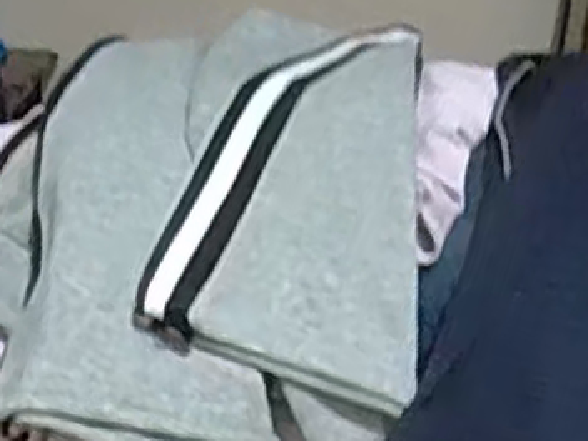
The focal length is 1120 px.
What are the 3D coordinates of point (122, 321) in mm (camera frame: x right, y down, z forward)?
(-90, 53, 583)

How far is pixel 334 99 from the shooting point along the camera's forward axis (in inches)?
25.49

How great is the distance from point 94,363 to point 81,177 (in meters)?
0.12

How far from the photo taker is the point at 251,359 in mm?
574

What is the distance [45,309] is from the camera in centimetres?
59.2

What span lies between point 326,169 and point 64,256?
0.493 ft

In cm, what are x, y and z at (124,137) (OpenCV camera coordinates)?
(-9.9, -4.8, 65.7)

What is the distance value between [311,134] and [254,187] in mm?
45

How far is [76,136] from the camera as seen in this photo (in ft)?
2.20

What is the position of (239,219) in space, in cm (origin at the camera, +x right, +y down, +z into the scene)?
(-2.9, 0.0, 60.5)

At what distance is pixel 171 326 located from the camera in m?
0.58

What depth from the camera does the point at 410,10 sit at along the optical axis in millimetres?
2909

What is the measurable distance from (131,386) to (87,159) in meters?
0.15

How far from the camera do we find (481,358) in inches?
22.52

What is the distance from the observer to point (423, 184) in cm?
59.6

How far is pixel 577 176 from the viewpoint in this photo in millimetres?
658
